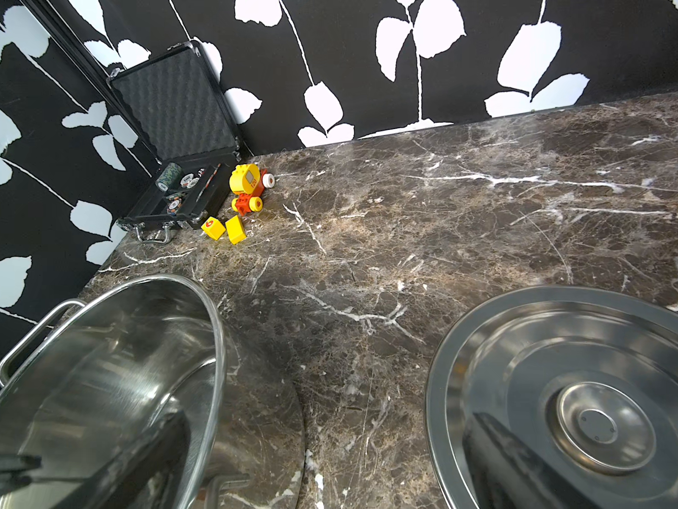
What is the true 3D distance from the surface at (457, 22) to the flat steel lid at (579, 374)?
I get 453 mm.
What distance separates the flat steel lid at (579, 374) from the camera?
It's about 261 mm away.
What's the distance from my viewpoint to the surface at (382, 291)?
I'd estimate 375 mm.
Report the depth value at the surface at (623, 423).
Close to 226 mm.
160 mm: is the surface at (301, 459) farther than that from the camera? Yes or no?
Yes.
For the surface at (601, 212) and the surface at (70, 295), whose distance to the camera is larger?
The surface at (70, 295) is further.
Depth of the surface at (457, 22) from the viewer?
Its depth is about 437 mm.
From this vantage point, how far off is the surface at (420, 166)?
Estimated at 493 mm.
